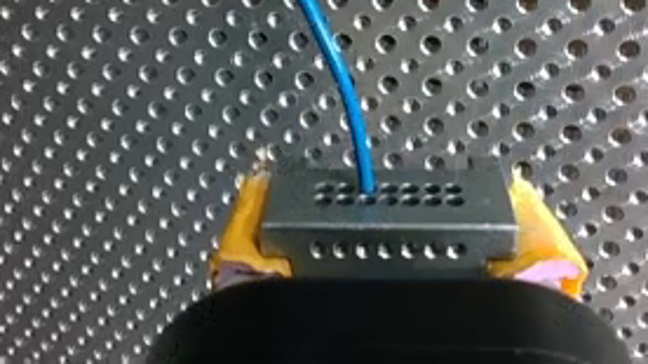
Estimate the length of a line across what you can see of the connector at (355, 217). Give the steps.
Actual span ≈ 4.0 cm
Opposite edges: (264, 217), (513, 217)
Span in pixels = 513 - 264 = 249 px
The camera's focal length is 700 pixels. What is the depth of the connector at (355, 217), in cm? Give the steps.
Distance = focal length * actual span / span in pixels = 700 * 4.0 / 249 = 11.2 cm
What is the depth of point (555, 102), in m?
0.302
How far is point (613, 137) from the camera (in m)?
0.306
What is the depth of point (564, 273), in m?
0.113
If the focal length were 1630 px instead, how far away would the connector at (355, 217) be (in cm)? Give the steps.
Distance = focal length * actual span / span in pixels = 1630 * 4.0 / 249 = 26.2 cm
